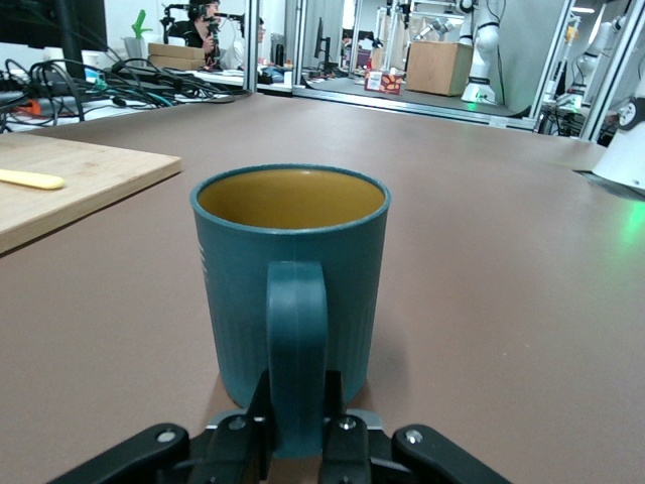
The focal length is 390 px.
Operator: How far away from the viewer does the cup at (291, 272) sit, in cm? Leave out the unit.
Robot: 12
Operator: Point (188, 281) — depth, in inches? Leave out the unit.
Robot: 10
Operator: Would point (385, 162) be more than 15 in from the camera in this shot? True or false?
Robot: true
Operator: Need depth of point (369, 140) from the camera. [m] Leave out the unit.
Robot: 0.83
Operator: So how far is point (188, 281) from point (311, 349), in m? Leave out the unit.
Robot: 0.18
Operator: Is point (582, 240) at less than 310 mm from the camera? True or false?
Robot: false
